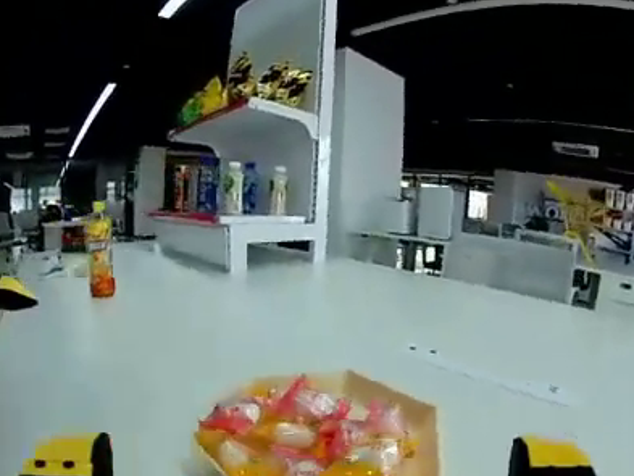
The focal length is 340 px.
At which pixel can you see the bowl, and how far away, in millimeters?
(426, 439), 240 millimeters

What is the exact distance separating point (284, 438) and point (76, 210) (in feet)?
22.631

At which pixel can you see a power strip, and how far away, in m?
(488, 375), 0.400 m

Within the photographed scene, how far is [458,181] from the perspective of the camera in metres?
6.405

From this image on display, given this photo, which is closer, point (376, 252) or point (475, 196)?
point (376, 252)

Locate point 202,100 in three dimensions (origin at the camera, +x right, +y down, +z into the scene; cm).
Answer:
(-45.3, -56.5, 124.3)

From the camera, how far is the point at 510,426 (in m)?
0.279

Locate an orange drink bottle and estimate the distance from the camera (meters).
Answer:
(102, 254), 0.650 meters

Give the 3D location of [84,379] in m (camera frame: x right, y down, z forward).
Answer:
(-0.292, 0.169, 0.325)

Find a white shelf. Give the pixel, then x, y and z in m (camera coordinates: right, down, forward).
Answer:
(283,134), at (-0.124, -0.389, 1.230)

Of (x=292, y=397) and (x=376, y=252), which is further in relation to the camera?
(x=376, y=252)

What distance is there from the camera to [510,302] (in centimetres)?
77.7

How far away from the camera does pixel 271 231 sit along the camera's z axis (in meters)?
1.068

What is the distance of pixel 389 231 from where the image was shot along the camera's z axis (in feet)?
9.086

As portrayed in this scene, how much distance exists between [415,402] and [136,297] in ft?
2.125

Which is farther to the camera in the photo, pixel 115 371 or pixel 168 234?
pixel 168 234

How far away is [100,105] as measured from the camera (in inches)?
166.29

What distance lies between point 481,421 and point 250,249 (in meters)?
1.312

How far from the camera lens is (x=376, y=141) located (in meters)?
3.211

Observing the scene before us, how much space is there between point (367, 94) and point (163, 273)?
2.773 meters

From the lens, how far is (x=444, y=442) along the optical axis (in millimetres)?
265
